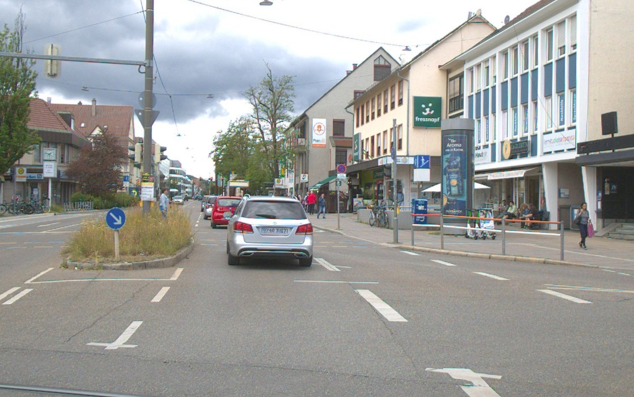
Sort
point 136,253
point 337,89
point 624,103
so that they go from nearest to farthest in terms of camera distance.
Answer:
point 136,253, point 624,103, point 337,89

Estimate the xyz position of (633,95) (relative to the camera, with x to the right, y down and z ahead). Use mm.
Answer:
(13915, -4332, 30124)

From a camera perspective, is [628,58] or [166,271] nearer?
[166,271]

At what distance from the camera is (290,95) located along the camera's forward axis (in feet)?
242

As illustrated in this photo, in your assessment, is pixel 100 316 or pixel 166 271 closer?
pixel 100 316

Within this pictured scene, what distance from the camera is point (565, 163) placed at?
33.5m

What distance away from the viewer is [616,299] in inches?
408

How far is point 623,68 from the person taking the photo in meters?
30.1

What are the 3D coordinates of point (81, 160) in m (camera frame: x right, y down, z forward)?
(-25.82, -3.96, 74.63)

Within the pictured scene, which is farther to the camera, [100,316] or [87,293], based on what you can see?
[87,293]

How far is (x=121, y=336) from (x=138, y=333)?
0.17 meters

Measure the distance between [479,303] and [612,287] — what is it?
3708 millimetres

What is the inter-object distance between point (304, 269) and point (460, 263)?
4320mm

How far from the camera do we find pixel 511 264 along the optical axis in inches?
633

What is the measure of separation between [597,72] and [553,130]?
338 centimetres

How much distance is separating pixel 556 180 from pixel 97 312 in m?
28.9

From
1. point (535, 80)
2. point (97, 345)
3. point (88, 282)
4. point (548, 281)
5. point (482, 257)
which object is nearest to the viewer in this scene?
point (97, 345)

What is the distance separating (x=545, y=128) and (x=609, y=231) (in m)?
6.65

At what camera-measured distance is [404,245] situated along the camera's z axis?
851 inches

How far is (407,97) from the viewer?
154ft

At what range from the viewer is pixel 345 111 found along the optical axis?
7571 centimetres

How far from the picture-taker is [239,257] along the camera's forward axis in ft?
47.1

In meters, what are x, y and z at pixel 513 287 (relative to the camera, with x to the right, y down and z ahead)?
(3.26, 1.41, 11.38)
